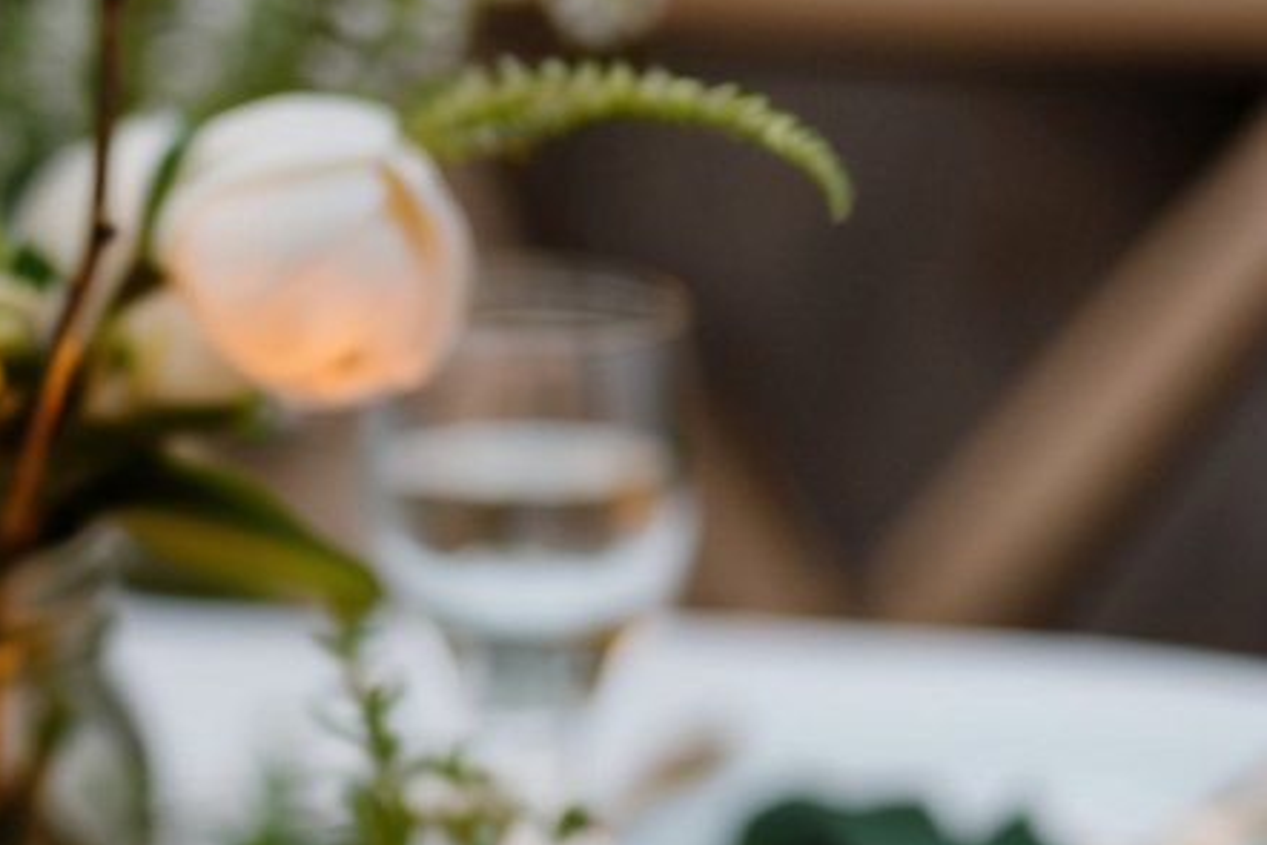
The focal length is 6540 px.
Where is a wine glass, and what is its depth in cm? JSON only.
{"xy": [540, 494], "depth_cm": 146.0}
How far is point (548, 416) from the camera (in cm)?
146.3
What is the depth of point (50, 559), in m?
1.241
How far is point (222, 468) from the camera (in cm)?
125.5
